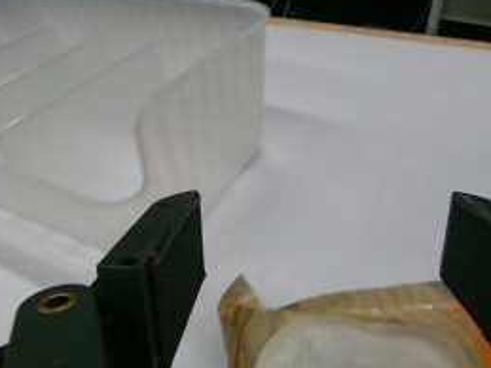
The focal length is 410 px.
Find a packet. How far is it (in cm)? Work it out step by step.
Position in the image: (400, 342)
Opposite edges: (228, 354), (482, 354)
Size in the image = 482 − 228 = 254 px
True size ≈ 10.0 cm
Depth = focal length × true size / size in the image = 410 × 10.0 / 254 = 16.1 cm
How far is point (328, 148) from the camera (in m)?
0.29
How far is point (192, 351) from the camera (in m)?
0.19
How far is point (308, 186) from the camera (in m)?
0.26
